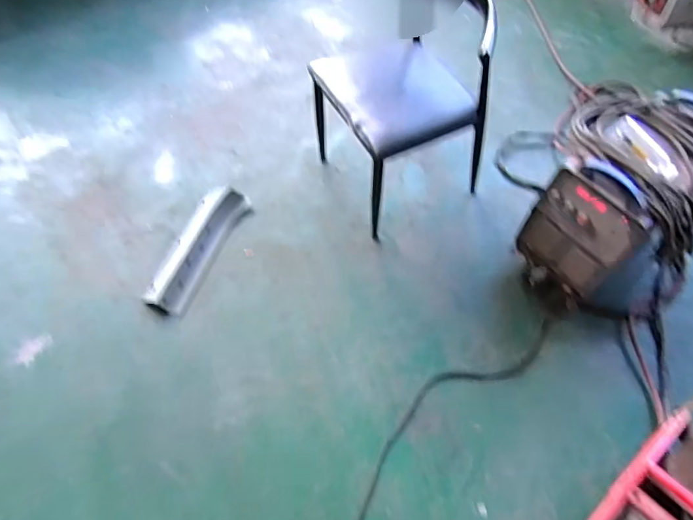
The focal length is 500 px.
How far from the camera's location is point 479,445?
141.8 centimetres

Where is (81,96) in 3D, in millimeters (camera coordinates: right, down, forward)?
(-1164, -723, 2244)

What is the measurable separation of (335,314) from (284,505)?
0.546m

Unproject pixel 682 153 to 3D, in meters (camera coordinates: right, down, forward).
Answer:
(0.964, -0.306, 1.360)

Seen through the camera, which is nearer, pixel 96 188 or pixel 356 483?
pixel 356 483

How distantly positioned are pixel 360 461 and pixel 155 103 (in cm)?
169.9

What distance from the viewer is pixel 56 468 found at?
142.9 cm

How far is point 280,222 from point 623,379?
124.0cm

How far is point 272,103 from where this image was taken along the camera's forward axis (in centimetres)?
218.0

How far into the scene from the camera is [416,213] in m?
1.819

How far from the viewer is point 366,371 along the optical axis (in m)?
1.514

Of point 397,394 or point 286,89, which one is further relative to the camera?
point 286,89

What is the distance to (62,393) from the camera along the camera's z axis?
1542mm

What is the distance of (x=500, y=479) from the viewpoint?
1380 mm

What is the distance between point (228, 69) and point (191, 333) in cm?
131.3

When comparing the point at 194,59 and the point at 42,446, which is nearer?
the point at 42,446

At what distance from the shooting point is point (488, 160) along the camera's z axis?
1.958 metres

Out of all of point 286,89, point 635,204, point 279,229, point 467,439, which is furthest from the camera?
point 286,89

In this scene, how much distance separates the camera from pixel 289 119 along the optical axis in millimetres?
2111

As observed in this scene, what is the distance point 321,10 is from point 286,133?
90.6 cm

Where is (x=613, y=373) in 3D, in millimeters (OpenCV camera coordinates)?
(821, 347, 1499)

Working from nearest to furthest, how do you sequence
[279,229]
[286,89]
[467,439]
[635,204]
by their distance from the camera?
[635,204]
[467,439]
[279,229]
[286,89]

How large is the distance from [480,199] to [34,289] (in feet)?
5.286
